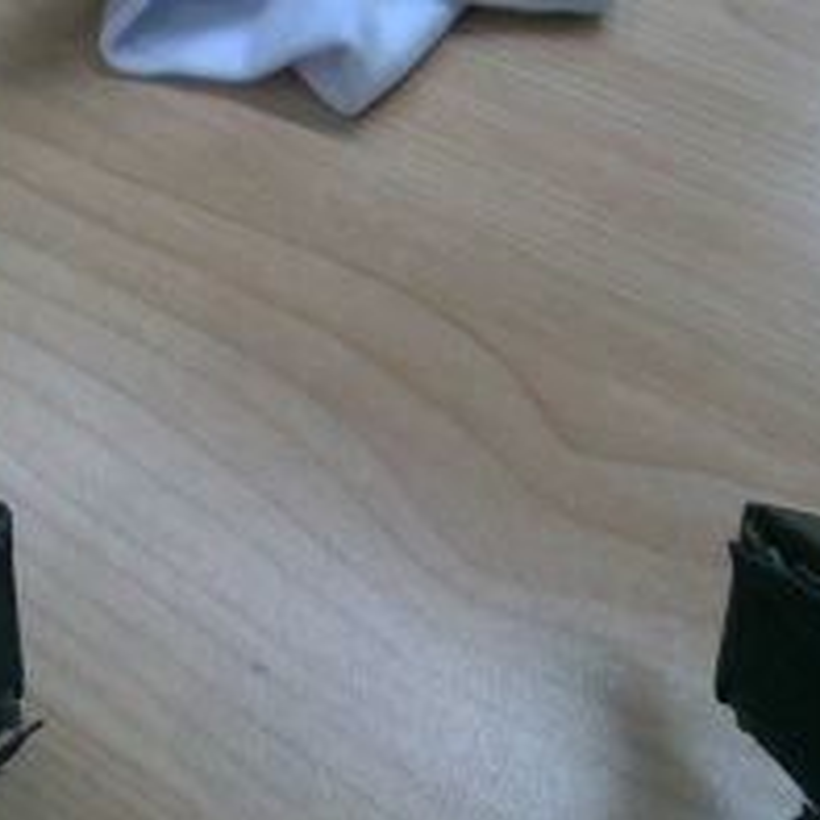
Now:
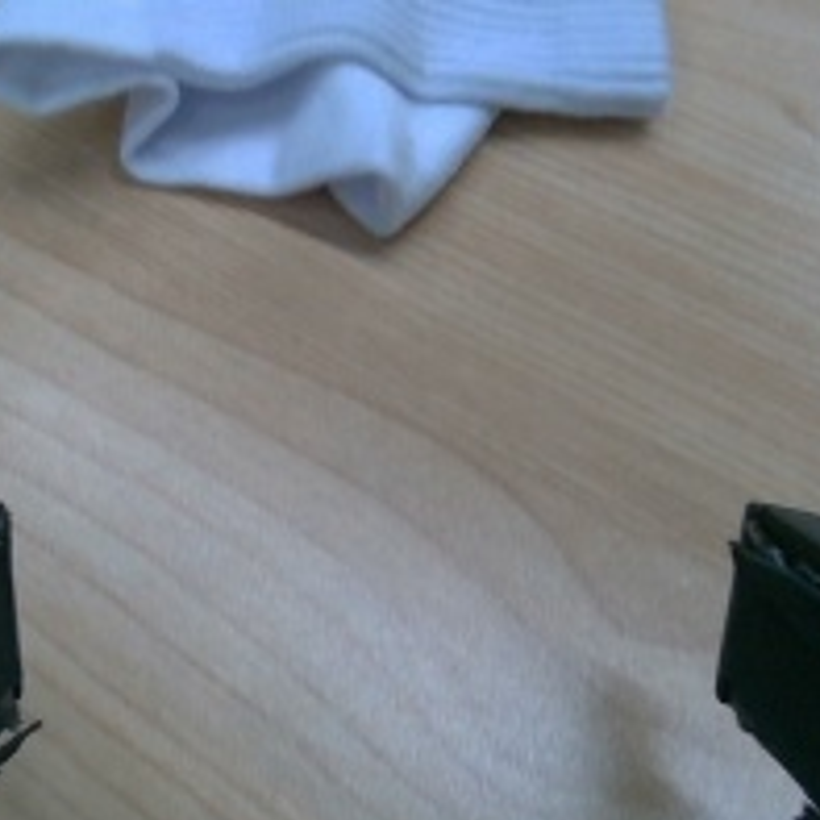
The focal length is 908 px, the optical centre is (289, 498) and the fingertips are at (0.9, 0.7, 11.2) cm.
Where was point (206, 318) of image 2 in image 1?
[179, 188]
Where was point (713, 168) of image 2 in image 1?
[663, 59]
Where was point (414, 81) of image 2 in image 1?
out of view
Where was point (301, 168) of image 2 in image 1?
[272, 50]
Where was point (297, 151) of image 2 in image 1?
[268, 35]
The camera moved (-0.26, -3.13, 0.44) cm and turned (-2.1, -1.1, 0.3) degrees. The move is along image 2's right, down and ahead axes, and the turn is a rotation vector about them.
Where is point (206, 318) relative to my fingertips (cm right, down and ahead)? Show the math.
Same point in image 1: (179, 188)
Lens distortion: small
Without the rotation = (179, 188) rotated by (2.1, 1.1, -0.3) degrees = (194, 152)
Shift in y = 152 − 318 = -166 px
Pixels from centre = 152 − 498 = -346 px
Depth = (focal length × move down − pixels from centre × move ahead) ÷ shift = (908 × (-3.13) − (-346) × 0.44) ÷ (-166) = (-2842.04 − (-152.24)) ÷ (-166) = -2689.8 ÷ (-166) = 16.2 cm
Right of the camera = (x − centre x) × depth ÷ focal length = (206 − 289) × 16.2 ÷ 908 = -1.5 cm
Down from the camera = (y − centre y) × depth ÷ focal length = (318 − 498) × 16.2 ÷ 908 = -3.2 cm
From the fingertips = (right, down, depth) − fingertips = (-1.5, -3.2, 16.2) − (0.9, 0.7, 11.2) = (-2.4, -3.9, 5.0) cm
Between the fingers? no
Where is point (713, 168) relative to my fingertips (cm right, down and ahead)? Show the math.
Same point in image 1: (663, 59)
Lens distortion: small
Without the rotation = (663, 59) rotated by (2.1, 1.1, -0.3) degrees = (688, 11)
Shift in y = 11 − 168 = -157 px
Pixels from centre = 11 − 498 = -487 px
Depth = (focal length × move down − pixels from centre × move ahead) ÷ shift = (908 × (-3.13) − (-487) × 0.44) ÷ (-157) = (-2842.04 − (-214.28)) ÷ (-157) = -2627.76 ÷ (-157) = 16.7 cm
Right of the camera = (x − centre x) × depth ÷ focal length = (713 − 289) × 16.7 ÷ 908 = 7.8 cm
Down from the camera = (y − centre y) × depth ÷ focal length = (168 − 498) × 16.7 ÷ 908 = -6.1 cm
From the fingertips = (right, down, depth) − fingertips = (7.8, -6.1, 16.7) − (0.9, 0.7, 11.2) = (6.9, -6.8, 5.5) cm
Between the fingers? no
